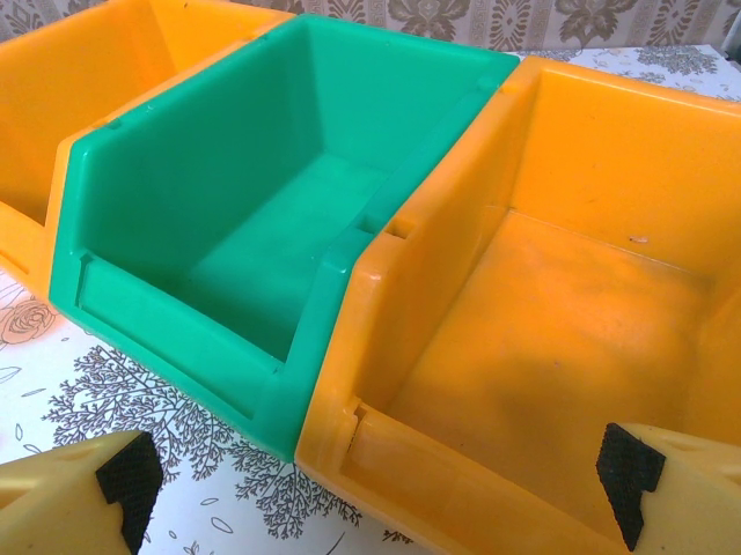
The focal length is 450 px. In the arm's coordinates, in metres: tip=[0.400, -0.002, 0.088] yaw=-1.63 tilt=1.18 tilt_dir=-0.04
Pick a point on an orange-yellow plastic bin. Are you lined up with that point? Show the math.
Orange-yellow plastic bin: pixel (557, 335)
Going straight down, the gripper lands at: (385, 501)
Gap right in the picture ~ 0.075 m
Gap up in the picture ~ 0.074 m
Picture right, in the arm's axes = (cos(yaw), sin(yaw)) = (cos(-1.63), sin(-1.63)) = (-0.059, -0.998)
Picture up, in the arm's axes = (-sin(yaw), cos(yaw)) = (0.998, -0.059)
Move = gap right * picture right + gap up * picture up = 0.075 * (-0.059, -0.998) + 0.074 * (0.998, -0.059) = (0.069, -0.079) m
Goal = tip + move = (0.400, -0.002) + (0.069, -0.079) = (0.469, -0.081) m
Distance to move = sqrt(0.069**2 + (-0.079)**2) = 0.105 m
Lined up (within 0.02 m)? 0.105 >= 0.02, so no
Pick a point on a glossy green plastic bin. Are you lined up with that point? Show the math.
Glossy green plastic bin: pixel (268, 231)
Going straight down, the gripper lands at: (385, 501)
Gap right in the picture ~ -0.059 m
Gap up in the picture ~ 0.143 m
Picture right, in the arm's axes = (cos(yaw), sin(yaw)) = (cos(-1.63), sin(-1.63)) = (-0.059, -0.998)
Picture up, in the arm's axes = (-sin(yaw), cos(yaw)) = (0.998, -0.059)
Move = gap right * picture right + gap up * picture up = -0.059 * (-0.059, -0.998) + 0.143 * (0.998, -0.059) = (0.146, 0.050) m
Goal = tip + move = (0.400, -0.002) + (0.146, 0.050) = (0.546, 0.048) m
Distance to move = sqrt(0.146**2 + 0.050**2) = 0.154 m
Lined up (within 0.02 m)? 0.154 >= 0.02, so no
